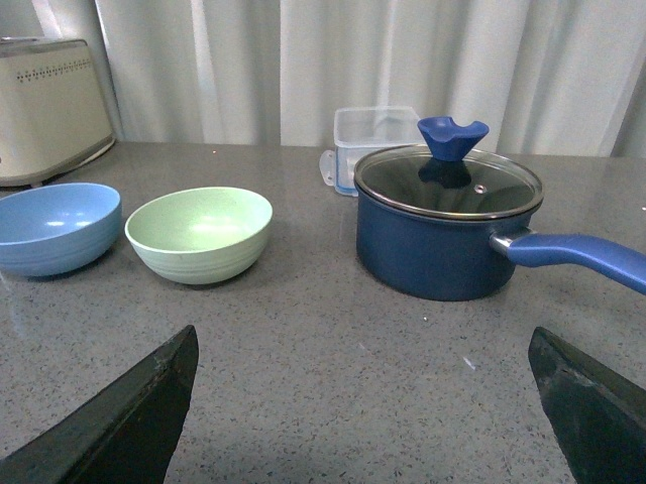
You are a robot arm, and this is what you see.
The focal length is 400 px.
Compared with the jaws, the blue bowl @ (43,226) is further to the left in the image.
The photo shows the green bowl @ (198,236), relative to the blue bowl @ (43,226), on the right.
